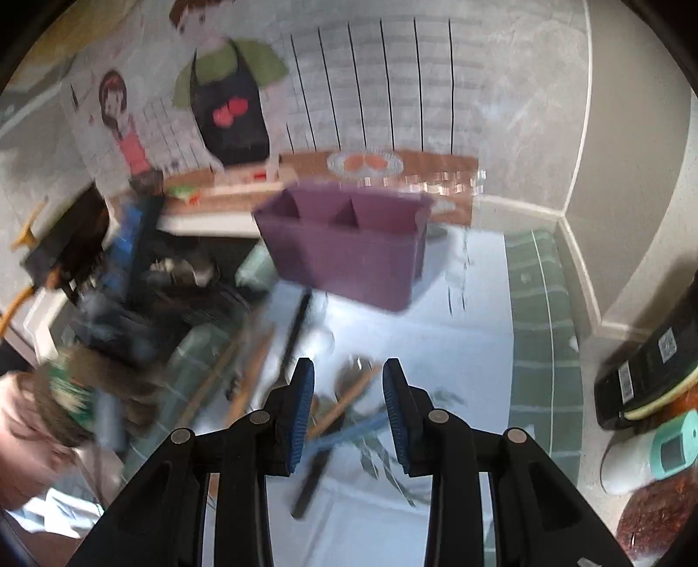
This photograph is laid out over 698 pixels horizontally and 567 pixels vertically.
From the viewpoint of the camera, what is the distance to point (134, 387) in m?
0.151

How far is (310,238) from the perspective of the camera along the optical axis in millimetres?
257

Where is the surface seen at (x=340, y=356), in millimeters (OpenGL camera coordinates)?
(-8, -62, -272)

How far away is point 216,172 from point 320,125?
257 millimetres

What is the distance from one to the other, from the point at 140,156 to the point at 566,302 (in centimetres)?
89.2

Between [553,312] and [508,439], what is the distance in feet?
0.840

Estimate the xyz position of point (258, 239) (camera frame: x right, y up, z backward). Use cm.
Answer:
(-14.8, 9.3, -42.3)

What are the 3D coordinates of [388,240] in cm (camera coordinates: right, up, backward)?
(3.5, 4.8, -22.8)

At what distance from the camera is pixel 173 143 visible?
0.415 meters

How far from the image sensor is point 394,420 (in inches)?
3.53

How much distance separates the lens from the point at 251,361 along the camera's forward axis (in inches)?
11.02

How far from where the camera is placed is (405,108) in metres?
0.277

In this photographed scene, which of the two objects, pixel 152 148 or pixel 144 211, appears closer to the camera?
pixel 144 211

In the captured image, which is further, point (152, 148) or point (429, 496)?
point (152, 148)

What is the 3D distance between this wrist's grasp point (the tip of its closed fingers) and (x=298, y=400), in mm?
45

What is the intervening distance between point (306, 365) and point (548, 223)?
15.35 inches

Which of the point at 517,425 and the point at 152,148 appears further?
the point at 152,148

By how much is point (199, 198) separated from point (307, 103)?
0.351 metres

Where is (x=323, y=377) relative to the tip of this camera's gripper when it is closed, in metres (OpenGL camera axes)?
(-0.025, -0.044, -0.130)

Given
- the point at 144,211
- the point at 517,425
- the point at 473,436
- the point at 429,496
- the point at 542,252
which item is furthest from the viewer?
the point at 542,252

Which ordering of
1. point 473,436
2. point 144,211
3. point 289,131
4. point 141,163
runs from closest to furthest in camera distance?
point 473,436
point 144,211
point 289,131
point 141,163

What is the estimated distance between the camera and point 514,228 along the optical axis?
1.097ft

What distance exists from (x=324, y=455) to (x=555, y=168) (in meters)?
0.434

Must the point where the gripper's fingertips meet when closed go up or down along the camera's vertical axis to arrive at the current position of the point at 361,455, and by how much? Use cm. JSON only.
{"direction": "down", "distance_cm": 10.2}

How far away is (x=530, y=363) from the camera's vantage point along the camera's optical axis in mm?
223

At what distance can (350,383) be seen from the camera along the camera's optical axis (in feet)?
0.819

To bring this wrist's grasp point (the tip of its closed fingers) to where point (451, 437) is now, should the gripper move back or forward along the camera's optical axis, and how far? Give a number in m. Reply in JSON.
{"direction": "back", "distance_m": 0.063}
